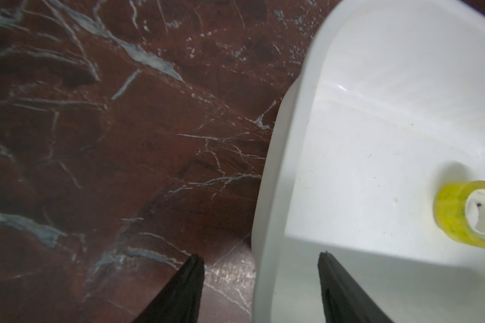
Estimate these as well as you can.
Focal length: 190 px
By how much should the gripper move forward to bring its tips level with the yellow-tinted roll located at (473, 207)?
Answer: The yellow-tinted roll located at (473, 207): 5.6 centimetres.
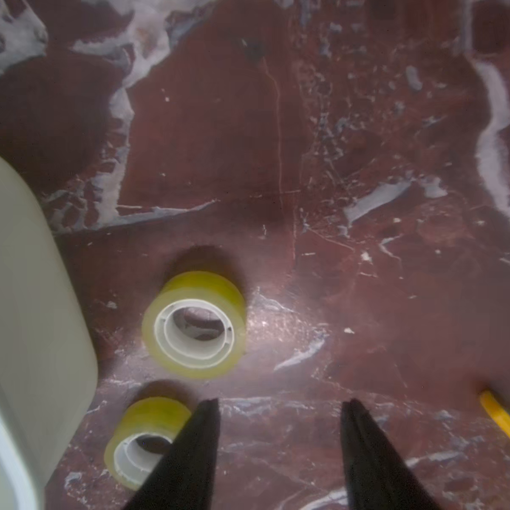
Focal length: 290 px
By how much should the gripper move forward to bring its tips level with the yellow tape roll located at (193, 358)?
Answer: The yellow tape roll located at (193, 358): 4.0 centimetres.
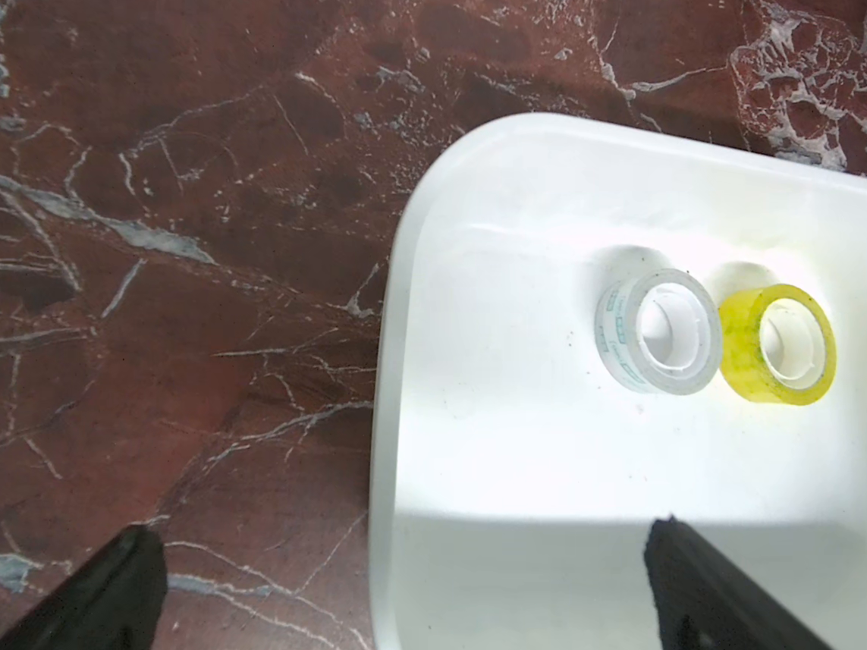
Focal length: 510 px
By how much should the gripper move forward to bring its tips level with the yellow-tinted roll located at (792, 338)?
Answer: The yellow-tinted roll located at (792, 338): 13.0 centimetres.
